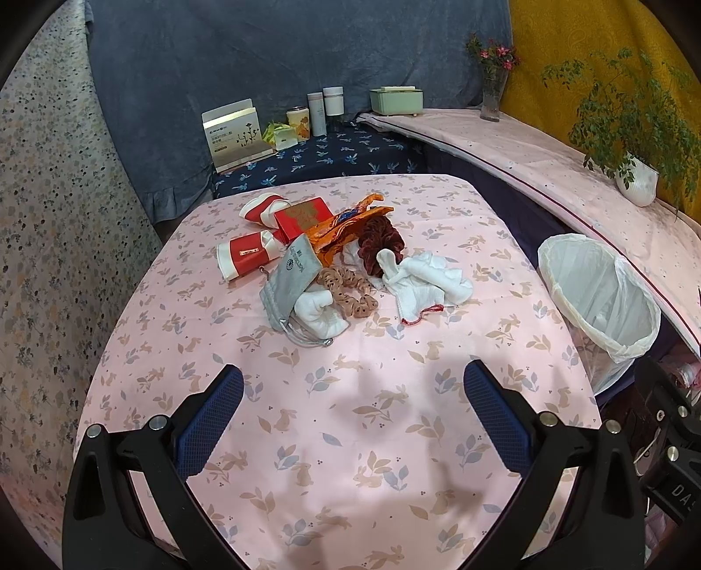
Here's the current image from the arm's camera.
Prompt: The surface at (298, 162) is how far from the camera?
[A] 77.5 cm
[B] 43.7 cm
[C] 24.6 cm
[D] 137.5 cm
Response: [A]

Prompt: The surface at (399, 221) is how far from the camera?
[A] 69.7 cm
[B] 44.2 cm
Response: [B]

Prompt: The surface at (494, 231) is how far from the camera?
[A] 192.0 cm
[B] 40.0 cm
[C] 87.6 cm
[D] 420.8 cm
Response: [B]

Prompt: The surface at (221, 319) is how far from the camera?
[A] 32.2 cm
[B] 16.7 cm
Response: [A]

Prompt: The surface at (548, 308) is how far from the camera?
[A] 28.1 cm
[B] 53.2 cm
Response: [A]

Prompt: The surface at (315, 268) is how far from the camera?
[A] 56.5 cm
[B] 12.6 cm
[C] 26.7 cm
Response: [C]

